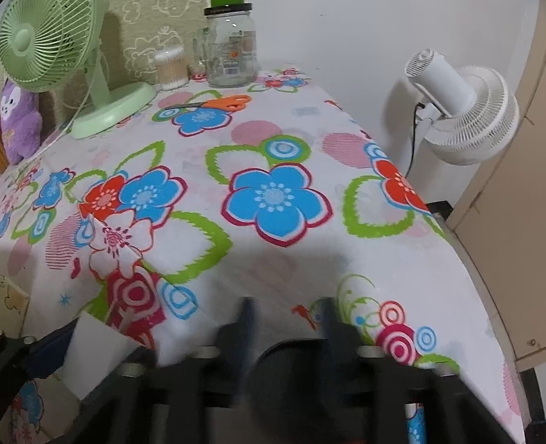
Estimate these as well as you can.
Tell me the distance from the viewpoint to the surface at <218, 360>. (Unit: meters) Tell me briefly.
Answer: About 0.071 m from the camera.
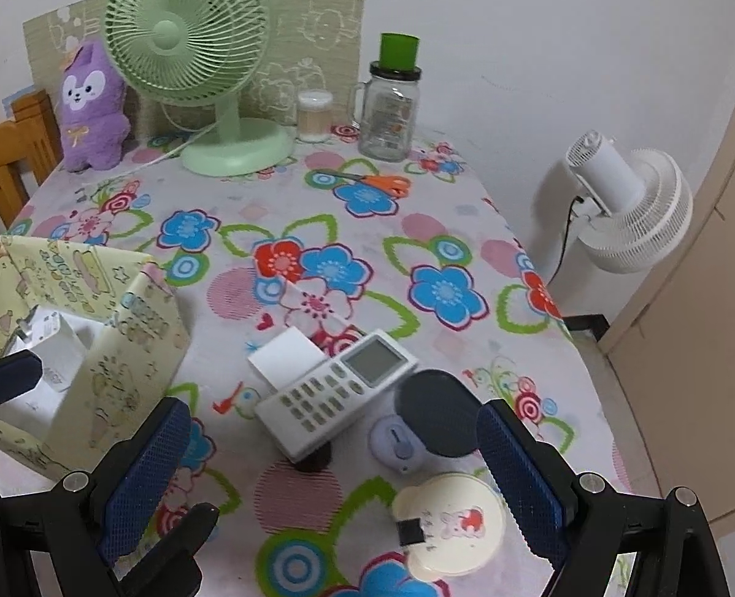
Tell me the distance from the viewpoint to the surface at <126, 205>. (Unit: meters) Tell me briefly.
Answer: About 0.407 m from the camera.
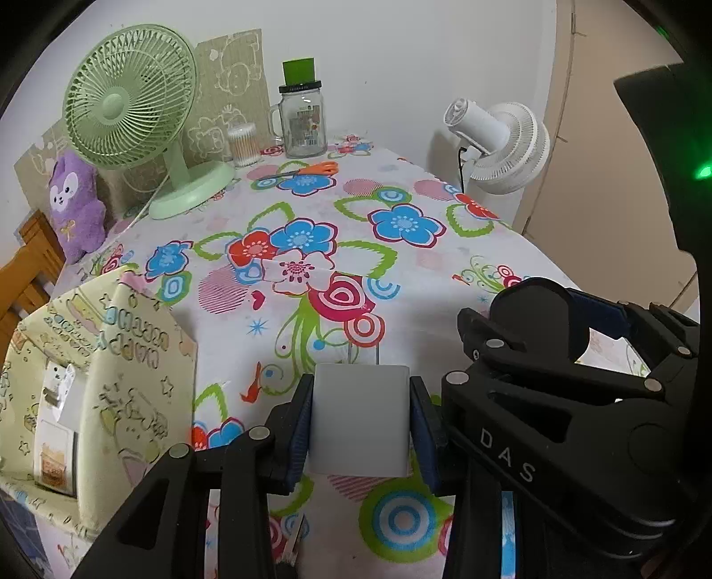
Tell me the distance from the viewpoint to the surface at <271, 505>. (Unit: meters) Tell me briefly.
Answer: About 0.128 m from the camera.
